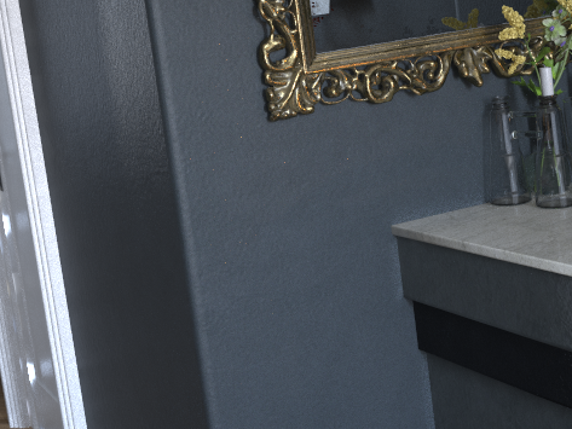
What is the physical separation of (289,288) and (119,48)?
65 cm

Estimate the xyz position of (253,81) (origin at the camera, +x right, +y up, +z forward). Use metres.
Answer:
(-0.07, 0.28, 2.28)

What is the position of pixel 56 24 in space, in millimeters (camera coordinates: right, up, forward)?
(-609, 504, 2790)

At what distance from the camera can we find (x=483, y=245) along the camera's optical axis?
218 cm

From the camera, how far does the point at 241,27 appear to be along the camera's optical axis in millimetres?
2248

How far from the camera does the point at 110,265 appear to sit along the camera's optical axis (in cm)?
277

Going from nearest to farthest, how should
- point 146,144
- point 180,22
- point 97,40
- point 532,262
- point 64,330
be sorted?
point 532,262, point 180,22, point 146,144, point 97,40, point 64,330

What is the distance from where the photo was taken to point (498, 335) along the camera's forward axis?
225 cm

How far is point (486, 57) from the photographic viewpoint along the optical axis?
8.18 ft

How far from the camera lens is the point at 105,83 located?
2507 mm

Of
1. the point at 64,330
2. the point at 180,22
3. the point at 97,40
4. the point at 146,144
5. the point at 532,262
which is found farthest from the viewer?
the point at 64,330

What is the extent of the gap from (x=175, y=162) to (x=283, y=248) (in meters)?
0.32

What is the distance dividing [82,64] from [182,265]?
669 mm

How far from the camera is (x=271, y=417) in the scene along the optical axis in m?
2.39

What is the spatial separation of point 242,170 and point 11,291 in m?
2.08

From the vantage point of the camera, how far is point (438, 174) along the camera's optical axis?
8.26 feet

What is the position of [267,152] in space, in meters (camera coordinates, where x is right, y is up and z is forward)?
(-0.04, 0.13, 2.31)

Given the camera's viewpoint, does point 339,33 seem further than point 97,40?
No

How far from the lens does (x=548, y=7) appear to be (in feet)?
8.48

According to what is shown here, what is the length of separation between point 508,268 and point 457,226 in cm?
26

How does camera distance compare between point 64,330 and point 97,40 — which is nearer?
point 97,40

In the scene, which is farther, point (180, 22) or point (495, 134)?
point (495, 134)

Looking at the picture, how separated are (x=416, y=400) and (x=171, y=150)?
0.86 m
